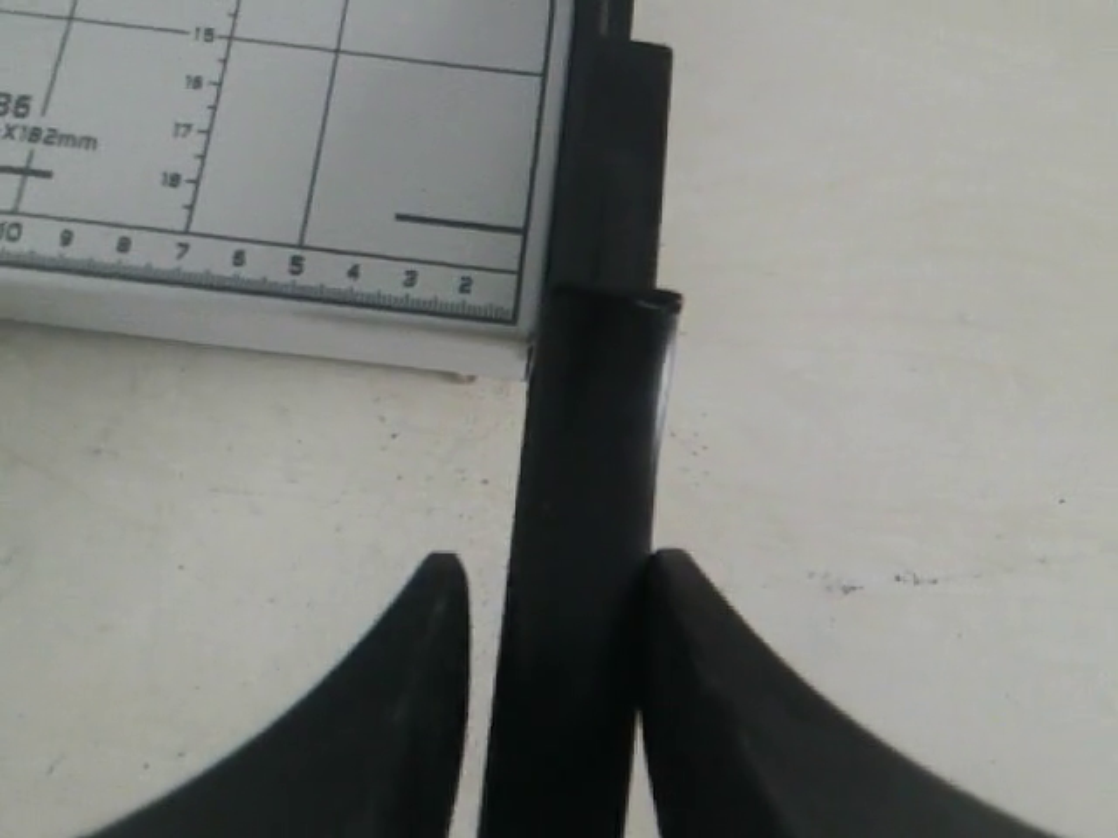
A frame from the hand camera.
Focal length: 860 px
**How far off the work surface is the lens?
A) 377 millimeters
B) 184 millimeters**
B

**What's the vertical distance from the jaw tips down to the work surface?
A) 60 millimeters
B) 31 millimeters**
A

